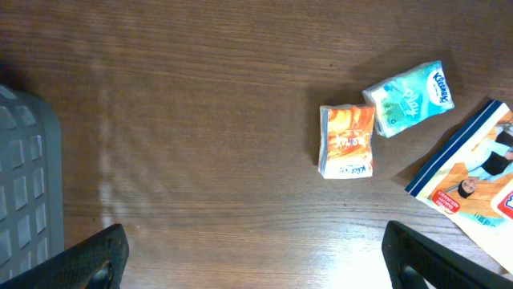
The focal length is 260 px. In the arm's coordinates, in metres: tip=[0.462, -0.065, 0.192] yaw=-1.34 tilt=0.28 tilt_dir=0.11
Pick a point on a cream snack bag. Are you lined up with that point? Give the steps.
Cream snack bag: pixel (462, 183)
Where the gripper would land: (250, 142)
Gap right in the image ~ 0.226 m
Gap up in the image ~ -0.038 m
Image right, in the arm's axes = (cos(yaw), sin(yaw)) = (cos(-1.34), sin(-1.34)) = (0.229, -0.973)
Image up, in the arm's axes = (-sin(yaw), cos(yaw)) = (0.973, 0.229)
Move = gap right * image right + gap up * image up = 0.226 * (0.229, -0.973) + (-0.038) * (0.973, 0.229) = (0.015, -0.229) m
Goal = tip + move = (0.462, -0.065) + (0.015, -0.229) = (0.477, -0.294) m
Distance to move = sqrt(0.015**2 + (-0.229)**2) = 0.229 m
Lined up (within 0.02 m)? 0.229 >= 0.02, so no
